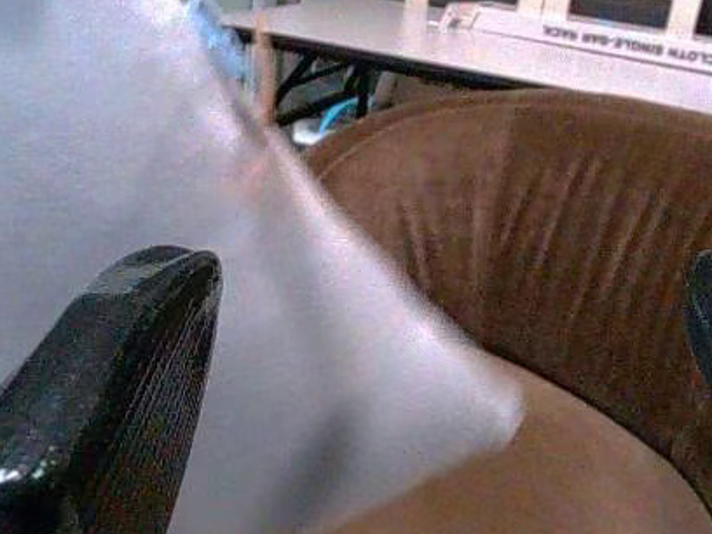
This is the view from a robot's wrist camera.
Point (695, 192) appears at a camera distance of 0.81 m.
Measured point to point, point (171, 473) and point (695, 192) are 0.85 m apart.
Point (171, 473) appears at a camera distance of 0.08 m.
The actual distance between point (578, 41) and point (529, 337) is close to 0.69 m.
As far as I can tell, point (578, 41) is 1.33 m from the camera.
